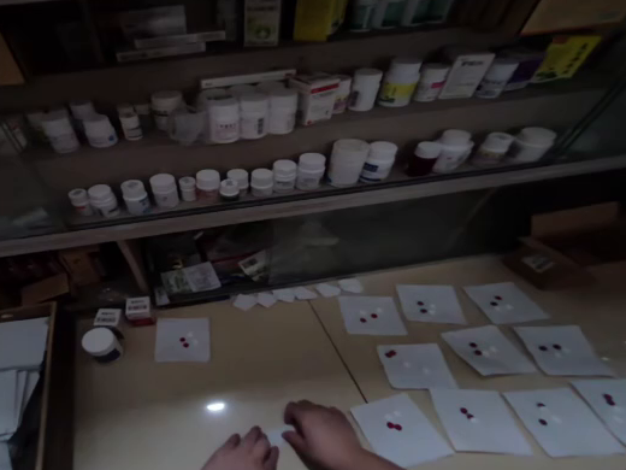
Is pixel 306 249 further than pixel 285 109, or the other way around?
pixel 306 249

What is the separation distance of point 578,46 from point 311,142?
1.280ft

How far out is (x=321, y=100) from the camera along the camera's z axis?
510 mm

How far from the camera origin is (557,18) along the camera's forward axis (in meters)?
0.547

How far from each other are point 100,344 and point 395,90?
0.682 m

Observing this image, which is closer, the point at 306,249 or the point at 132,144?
the point at 132,144

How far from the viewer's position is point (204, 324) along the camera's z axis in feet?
2.352

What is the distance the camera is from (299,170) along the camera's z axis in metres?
0.571

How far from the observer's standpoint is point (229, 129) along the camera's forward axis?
0.468 meters

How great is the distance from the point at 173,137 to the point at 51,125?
0.522 ft

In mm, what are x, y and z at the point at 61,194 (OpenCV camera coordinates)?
(-333, -70, 442)

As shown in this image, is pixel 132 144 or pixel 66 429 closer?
pixel 132 144

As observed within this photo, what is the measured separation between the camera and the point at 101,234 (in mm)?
483

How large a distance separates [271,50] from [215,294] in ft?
1.927

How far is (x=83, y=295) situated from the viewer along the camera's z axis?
26.97 inches

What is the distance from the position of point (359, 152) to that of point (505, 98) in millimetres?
250

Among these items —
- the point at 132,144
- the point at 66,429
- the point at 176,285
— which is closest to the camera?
the point at 132,144

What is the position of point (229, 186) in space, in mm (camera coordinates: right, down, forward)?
(-115, -91, 526)

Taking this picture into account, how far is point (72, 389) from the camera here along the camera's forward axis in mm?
578

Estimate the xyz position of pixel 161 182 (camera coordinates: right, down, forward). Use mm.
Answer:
(-207, -97, 496)

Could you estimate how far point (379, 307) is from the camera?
0.820 metres

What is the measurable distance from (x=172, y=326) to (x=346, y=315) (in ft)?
1.071

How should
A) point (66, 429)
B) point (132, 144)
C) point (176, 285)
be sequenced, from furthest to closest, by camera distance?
point (176, 285) > point (66, 429) > point (132, 144)
